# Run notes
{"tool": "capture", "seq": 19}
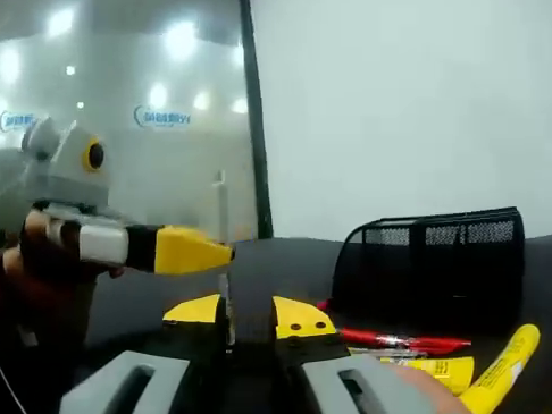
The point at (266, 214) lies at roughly 106.8 centimetres from the camera.
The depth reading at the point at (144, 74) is 78.8 centimetres.
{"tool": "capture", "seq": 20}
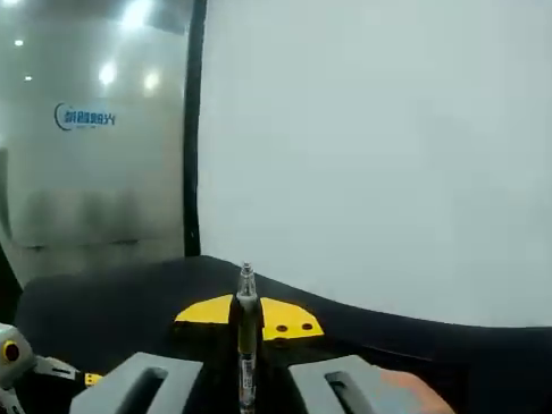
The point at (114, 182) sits 70.5 centimetres from the camera.
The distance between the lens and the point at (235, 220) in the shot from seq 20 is 77.5 centimetres.
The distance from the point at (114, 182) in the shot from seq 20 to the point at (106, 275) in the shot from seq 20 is 33.0 centimetres.
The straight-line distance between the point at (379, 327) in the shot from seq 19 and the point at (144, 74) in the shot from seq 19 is 111.0 centimetres.
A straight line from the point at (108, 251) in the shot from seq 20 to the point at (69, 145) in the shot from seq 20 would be 40.3 centimetres long.
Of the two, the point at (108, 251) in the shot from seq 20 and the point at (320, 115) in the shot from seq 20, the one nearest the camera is the point at (320, 115) in the shot from seq 20.
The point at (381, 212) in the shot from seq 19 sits 64.0 centimetres from the camera.
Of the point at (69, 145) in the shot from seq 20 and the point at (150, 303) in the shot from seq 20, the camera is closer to the point at (150, 303) in the shot from seq 20.
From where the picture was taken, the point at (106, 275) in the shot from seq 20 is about 59.3 centimetres away.
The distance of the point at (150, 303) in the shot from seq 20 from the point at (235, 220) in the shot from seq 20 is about 38.4 centimetres.
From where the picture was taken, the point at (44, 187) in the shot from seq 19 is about 10.9 centimetres away.
